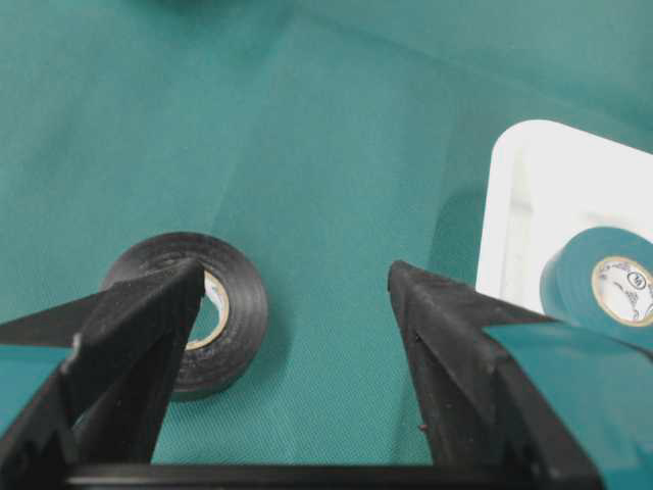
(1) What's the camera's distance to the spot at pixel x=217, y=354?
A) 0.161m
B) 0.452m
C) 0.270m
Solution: C
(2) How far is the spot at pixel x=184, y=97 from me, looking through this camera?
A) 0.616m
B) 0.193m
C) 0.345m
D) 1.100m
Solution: C
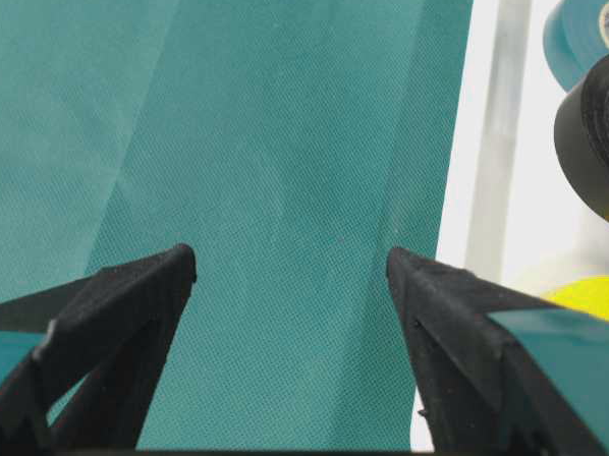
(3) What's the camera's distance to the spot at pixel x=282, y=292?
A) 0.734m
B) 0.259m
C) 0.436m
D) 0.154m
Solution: B
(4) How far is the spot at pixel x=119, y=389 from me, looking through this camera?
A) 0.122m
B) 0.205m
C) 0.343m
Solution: A
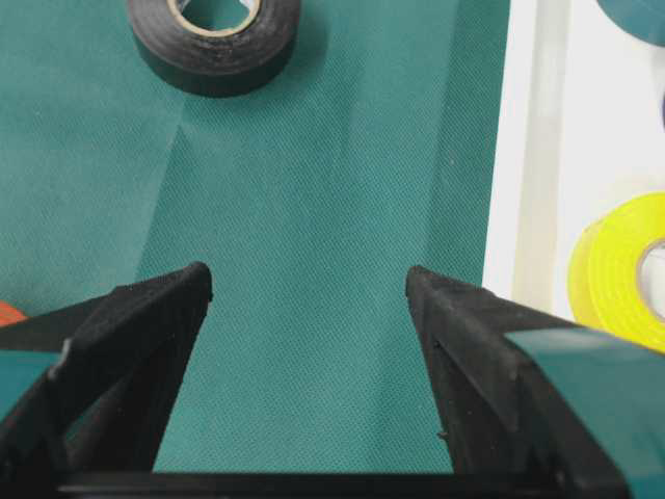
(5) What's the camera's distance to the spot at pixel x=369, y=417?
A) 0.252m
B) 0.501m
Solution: A
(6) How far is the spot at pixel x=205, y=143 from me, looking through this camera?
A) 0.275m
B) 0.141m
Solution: A
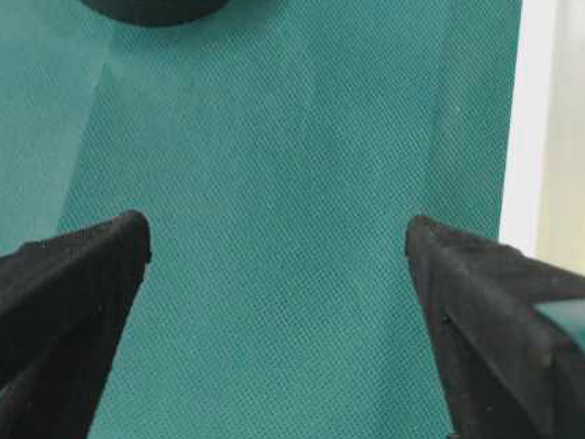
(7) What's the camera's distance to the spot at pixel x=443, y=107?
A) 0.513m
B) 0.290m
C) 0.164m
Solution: B
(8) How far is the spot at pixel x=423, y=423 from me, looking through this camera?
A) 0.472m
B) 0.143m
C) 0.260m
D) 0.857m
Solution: C
